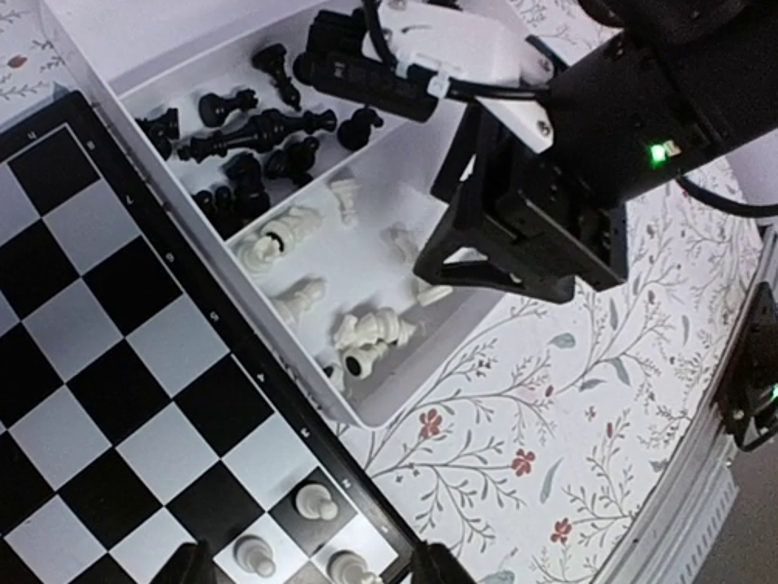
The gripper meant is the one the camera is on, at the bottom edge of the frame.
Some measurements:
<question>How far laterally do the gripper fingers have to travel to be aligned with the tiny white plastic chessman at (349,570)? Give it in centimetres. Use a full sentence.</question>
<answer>The side-to-side move that centers the gripper on the tiny white plastic chessman at (349,570) is 1.6 cm to the right.</answer>
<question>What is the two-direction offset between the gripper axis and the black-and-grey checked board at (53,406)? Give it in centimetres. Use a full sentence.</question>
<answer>Aligning the claw with the black-and-grey checked board at (53,406) in the gripper's own frame takes 10.5 cm to the left and 3.5 cm down.</answer>
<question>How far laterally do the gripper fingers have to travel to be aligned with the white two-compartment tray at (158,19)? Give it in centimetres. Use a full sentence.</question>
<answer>The side-to-side move that centers the gripper on the white two-compartment tray at (158,19) is 8.3 cm to the left.</answer>
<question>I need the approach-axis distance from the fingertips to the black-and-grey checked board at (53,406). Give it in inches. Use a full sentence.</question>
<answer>The along-axis distance from the fingertips to the black-and-grey checked board at (53,406) works out to 3.7 in.</answer>
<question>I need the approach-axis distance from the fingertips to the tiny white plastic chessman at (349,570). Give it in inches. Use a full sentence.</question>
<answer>The tiny white plastic chessman at (349,570) lies ahead of the gripper tips, along the gripper axis, by 3.2 in.</answer>
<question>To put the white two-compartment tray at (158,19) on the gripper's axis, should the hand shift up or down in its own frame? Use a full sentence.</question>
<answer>In the gripper's frame, pointing straight at the white two-compartment tray at (158,19) requires the gripper to move up.</answer>
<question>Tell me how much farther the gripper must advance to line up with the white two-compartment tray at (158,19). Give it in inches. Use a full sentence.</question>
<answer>Only counting the approach direction, the white two-compartment tray at (158,19) is forward of the fingertip plane by 8.9 in.</answer>
